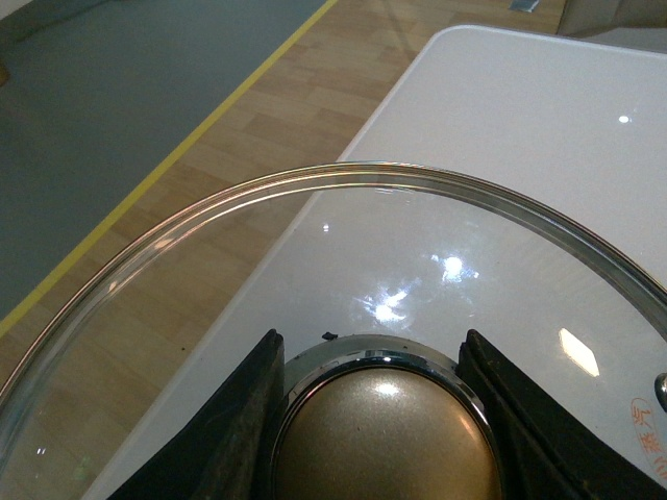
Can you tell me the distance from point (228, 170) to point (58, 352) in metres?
1.573

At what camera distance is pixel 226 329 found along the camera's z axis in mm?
375

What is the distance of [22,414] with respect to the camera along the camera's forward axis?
0.438 feet

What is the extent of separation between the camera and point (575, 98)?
0.477 metres

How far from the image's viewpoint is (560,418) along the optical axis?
0.071 meters

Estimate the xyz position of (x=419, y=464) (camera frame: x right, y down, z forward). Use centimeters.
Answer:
(1.6, 3.8, 7.5)

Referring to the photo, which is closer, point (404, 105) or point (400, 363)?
point (400, 363)

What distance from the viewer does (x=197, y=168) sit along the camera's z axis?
166.6 centimetres

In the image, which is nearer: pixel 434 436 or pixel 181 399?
pixel 434 436

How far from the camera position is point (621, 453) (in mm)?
264

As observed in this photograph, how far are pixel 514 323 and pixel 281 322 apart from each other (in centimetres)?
19.2

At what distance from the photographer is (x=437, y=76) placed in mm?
530

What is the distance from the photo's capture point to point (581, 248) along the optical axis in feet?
0.525

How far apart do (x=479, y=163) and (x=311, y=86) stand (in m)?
1.591

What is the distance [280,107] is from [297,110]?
0.085 m

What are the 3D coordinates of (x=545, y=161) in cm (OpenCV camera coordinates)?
(22.2, -9.8, 43.1)

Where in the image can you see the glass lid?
(417,272)

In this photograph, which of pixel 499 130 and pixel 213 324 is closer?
pixel 213 324
